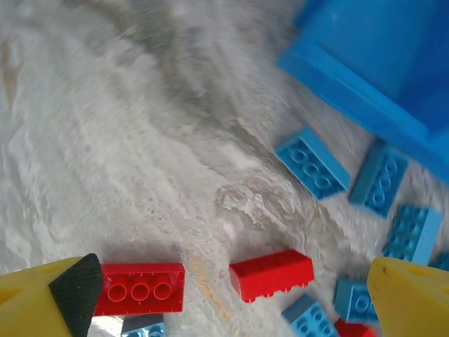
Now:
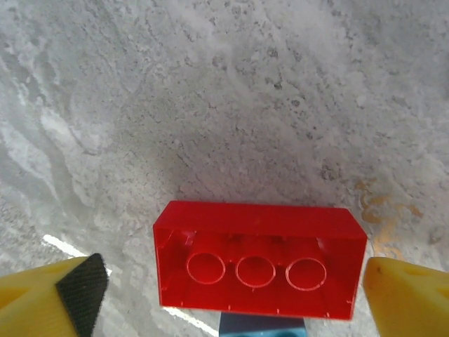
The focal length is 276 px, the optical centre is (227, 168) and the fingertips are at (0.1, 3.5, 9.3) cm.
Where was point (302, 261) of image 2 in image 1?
[160, 284]
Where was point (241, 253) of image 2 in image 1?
[134, 284]
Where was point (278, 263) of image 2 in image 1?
[150, 288]
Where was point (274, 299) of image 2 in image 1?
[149, 306]
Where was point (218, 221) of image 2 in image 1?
[124, 270]
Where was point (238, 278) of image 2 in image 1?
[132, 296]
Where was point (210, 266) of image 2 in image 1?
[119, 293]
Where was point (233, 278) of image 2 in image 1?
[130, 299]
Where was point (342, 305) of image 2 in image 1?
[177, 304]
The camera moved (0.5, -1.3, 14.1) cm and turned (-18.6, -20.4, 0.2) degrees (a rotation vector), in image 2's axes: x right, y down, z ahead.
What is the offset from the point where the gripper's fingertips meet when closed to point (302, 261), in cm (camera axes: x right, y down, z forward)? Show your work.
In image 1: (160, 284)
Lens distortion: small
With the camera's turn undone = (160, 284) rotated by (18.6, 20.4, -0.2) degrees = (262, 186)
Disparity in y = 186 - 261 = -75 px
Pixels from centre = 186 - 168 = 18 px
Depth = (focal length × move down - pixels from centre × move ahead) / disparity = (276 × (-1.3) - 18 × 14.1) / (-75) = (-358.8 - 253.8) / (-75) = -612.6 / (-75) = 8.2 cm
Right of the camera = (x - centre x) × depth / focal length = (302 - 227) × 8.2 / 276 = 2.2 cm
Down from the camera = (y - centre y) × depth / focal length = (261 - 168) × 8.2 / 276 = 2.8 cm
From the fingertips = (right, down, depth) - fingertips = (2.2, 2.8, 8.2) - (0.1, 3.5, 9.3) = (2.1, -0.7, -1.1) cm
Between the fingers? maybe
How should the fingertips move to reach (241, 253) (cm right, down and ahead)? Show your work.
In image 1: (134, 284)
Lens distortion: small
With the camera's turn undone = (134, 284) rotated by (18.6, 20.4, -0.2) degrees = (239, 185)
Disparity in y = 185 - 253 = -68 px
Pixels from centre = 185 - 168 = 17 px
Depth = (focal length × move down - pixels from centre × move ahead) / disparity = (276 × (-1.3) - 17 × 14.1) / (-68) = (-358.8 - 239.7) / (-68) = -598.5 / (-68) = 8.8 cm
Right of the camera = (x - centre x) × depth / focal length = (241 - 227) × 8.8 / 276 = 0.4 cm
Down from the camera = (y - centre y) × depth / focal length = (253 - 168) × 8.8 / 276 = 2.7 cm
From the fingertips = (right, down, depth) - fingertips = (0.4, 2.7, 8.8) - (0.1, 3.5, 9.3) = (0.3, -0.8, -0.5) cm
Between the fingers? yes
